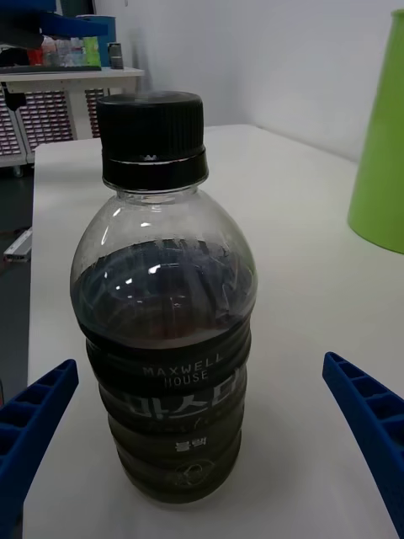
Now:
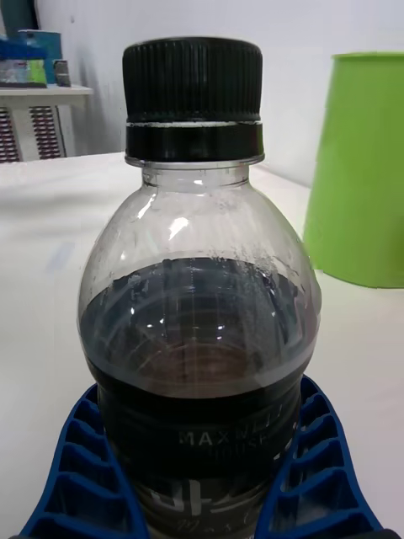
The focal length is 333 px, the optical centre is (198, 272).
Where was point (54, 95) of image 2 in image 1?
[107, 77]
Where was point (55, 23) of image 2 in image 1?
[110, 8]
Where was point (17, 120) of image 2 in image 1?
[73, 101]
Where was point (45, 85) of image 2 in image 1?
[100, 68]
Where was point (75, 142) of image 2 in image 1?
hidden
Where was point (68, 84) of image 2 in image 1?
[121, 66]
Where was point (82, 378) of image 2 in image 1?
hidden
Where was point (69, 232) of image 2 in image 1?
hidden
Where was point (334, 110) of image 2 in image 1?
[385, 72]
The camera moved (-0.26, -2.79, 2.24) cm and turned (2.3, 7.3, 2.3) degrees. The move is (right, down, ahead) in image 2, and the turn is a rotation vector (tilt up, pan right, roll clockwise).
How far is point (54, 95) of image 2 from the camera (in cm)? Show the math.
Same point in image 1: (107, 77)
Lens distortion: small
With the camera's turn undone = (107, 77) rotated by (-2.3, -7.3, -2.3) degrees = (54, 91)
Shift in y = 91 − 95 = -4 px, too small to triangulate
Depth ≈ 137.5 cm
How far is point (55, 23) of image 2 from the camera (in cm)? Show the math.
Same point in image 1: (110, 8)
Lens distortion: too large to triangulate
Depth ≈ 224.7 cm
